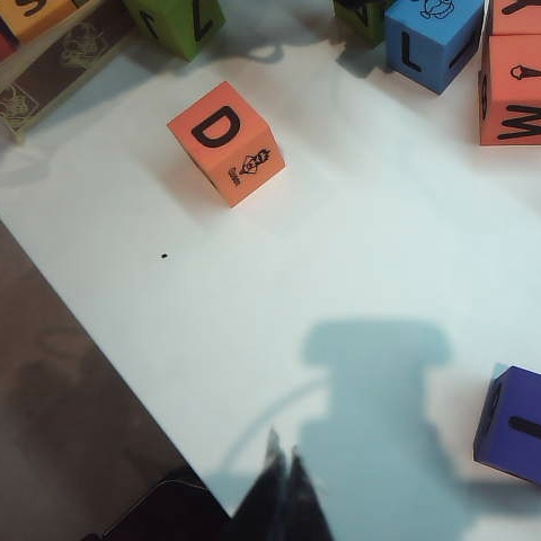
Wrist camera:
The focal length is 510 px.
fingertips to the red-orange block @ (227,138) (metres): 0.27
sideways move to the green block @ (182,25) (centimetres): 12 left
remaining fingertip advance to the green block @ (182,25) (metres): 0.37
